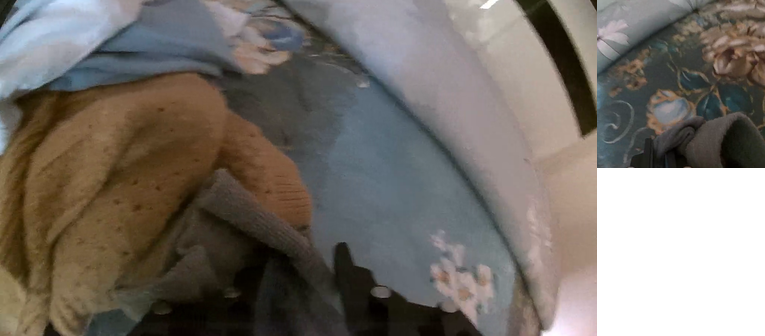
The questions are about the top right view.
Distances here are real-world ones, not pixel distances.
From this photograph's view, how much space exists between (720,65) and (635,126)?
160 mm

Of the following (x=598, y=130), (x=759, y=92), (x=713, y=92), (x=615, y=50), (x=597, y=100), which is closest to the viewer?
(x=759, y=92)

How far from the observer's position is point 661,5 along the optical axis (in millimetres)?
330

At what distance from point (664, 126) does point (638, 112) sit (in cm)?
5.6

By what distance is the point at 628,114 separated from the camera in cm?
22.5

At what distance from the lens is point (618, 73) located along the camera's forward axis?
0.311 m

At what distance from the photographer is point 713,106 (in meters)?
0.180

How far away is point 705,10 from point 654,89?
25.3cm

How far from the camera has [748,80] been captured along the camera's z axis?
0.603ft

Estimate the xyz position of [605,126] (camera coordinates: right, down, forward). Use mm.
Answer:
(-135, 75, 227)

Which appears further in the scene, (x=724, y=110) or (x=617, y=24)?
(x=617, y=24)

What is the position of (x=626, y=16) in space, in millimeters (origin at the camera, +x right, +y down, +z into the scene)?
(-153, -208, 381)

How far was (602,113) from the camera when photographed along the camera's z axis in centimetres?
25.3

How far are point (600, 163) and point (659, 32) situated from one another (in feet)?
1.035

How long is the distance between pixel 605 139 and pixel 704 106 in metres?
0.171

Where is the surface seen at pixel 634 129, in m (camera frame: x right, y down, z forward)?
(-0.069, 0.068, 0.202)

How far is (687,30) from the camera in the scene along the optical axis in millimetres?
310

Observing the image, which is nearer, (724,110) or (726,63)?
(724,110)

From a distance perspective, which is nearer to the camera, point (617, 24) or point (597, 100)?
point (597, 100)

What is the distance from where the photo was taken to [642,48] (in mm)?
335

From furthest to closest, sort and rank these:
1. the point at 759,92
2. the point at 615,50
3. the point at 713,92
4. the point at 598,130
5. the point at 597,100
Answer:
1. the point at 615,50
2. the point at 597,100
3. the point at 598,130
4. the point at 713,92
5. the point at 759,92

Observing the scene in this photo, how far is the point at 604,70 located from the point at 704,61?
0.849 ft

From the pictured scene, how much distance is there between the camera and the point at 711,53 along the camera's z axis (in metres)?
0.239
